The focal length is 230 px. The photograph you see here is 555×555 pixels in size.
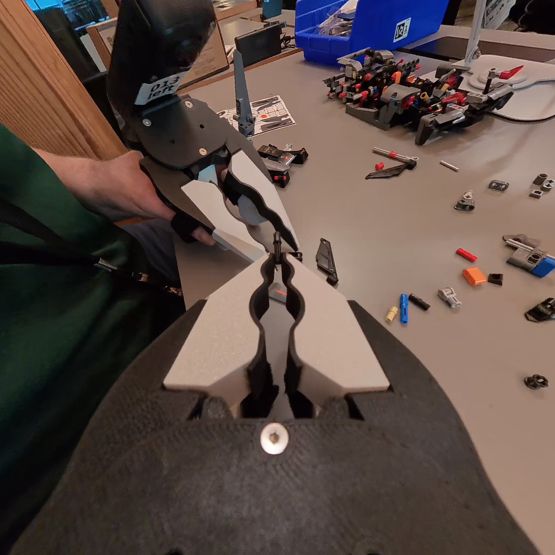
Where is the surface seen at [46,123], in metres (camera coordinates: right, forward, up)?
(-0.512, 0.515, 0.340)

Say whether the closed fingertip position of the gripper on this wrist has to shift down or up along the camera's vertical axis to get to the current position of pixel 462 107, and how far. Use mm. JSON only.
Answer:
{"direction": "up", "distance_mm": 192}

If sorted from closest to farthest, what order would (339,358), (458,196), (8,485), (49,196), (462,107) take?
1. (339,358)
2. (8,485)
3. (49,196)
4. (458,196)
5. (462,107)

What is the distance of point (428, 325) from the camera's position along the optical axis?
0.573 feet

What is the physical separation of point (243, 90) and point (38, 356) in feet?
1.120

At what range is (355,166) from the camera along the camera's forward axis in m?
0.306

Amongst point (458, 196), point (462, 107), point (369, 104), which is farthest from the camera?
point (369, 104)

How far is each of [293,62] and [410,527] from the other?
0.850 m

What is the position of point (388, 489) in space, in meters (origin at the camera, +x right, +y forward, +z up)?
(0.020, 0.043, -0.039)

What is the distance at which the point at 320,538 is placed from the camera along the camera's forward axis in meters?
0.038

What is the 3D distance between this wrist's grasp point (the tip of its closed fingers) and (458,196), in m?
0.220

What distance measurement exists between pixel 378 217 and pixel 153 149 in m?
0.214

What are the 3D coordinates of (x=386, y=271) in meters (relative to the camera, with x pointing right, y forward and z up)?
(0.097, 0.207, 0.005)

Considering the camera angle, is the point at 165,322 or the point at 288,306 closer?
the point at 288,306

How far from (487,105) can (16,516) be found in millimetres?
561

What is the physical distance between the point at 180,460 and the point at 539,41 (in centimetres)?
78.0

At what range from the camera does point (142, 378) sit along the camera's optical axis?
0.214 ft

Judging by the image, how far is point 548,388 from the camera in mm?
140

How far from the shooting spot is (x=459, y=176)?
0.260m

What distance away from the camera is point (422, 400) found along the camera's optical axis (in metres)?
0.061

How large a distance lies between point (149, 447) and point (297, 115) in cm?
50.9

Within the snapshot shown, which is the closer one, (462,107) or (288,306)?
(288,306)

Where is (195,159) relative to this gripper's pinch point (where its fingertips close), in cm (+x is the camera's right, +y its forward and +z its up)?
(-6.6, 3.3, 7.9)

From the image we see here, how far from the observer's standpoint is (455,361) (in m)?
0.157

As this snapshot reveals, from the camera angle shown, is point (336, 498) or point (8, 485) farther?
point (8, 485)

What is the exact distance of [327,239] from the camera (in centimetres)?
24.2

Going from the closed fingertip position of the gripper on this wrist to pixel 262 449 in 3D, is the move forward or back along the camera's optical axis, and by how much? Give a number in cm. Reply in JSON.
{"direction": "back", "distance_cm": 10.5}
